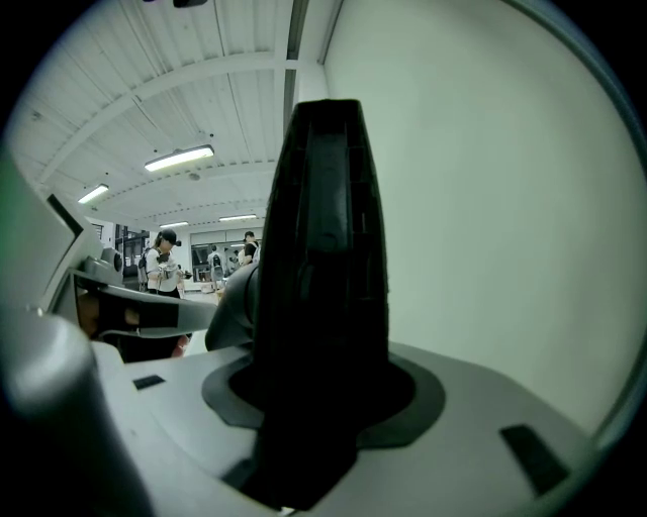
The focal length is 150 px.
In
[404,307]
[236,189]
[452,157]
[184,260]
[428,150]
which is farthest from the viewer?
[184,260]

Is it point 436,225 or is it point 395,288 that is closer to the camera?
point 436,225

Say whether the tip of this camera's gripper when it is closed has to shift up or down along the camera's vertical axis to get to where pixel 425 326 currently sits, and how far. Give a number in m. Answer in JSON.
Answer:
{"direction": "down", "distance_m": 0.080}

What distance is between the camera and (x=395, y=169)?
1.068ft

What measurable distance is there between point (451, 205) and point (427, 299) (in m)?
0.177

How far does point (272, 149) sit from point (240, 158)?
23.77 inches

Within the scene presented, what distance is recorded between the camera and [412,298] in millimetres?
294

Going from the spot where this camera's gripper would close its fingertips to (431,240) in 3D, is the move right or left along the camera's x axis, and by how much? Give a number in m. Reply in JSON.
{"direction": "right", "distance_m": 0.205}

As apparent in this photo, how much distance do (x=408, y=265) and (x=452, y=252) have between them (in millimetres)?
106

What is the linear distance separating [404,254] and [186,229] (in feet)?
19.576

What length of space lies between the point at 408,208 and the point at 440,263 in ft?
0.455

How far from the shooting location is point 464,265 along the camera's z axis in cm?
18.7

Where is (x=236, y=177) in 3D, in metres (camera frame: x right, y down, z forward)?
(-1.787, -1.661, 2.581)

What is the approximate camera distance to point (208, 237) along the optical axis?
13.393 ft

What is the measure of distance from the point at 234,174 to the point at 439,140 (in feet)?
9.950

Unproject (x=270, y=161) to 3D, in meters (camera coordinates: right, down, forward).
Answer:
(-0.944, -1.708, 2.276)

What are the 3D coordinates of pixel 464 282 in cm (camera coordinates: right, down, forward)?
(21.5, 3.5, 18.6)

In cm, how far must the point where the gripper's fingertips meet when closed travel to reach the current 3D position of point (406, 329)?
29.4

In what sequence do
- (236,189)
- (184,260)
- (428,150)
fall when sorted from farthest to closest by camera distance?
(184,260) → (236,189) → (428,150)

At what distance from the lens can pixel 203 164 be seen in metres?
2.008

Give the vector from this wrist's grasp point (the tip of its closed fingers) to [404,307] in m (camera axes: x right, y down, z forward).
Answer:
(0.188, 0.056, 0.209)

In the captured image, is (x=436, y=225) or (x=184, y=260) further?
(x=184, y=260)

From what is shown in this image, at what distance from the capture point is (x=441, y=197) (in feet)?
0.720

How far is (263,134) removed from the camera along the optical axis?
5.521 ft

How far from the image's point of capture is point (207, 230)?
4035 mm

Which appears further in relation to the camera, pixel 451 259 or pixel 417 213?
pixel 417 213

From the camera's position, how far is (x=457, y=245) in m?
0.198
